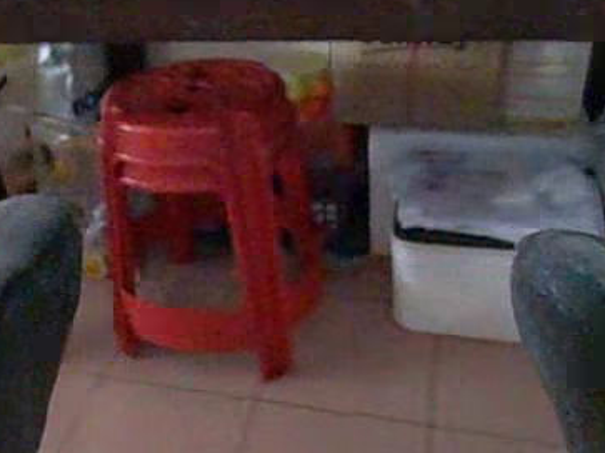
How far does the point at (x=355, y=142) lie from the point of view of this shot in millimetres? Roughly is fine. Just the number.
1308
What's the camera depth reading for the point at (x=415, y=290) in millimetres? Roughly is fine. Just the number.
1162
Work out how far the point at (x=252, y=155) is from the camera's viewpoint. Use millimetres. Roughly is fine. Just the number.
958
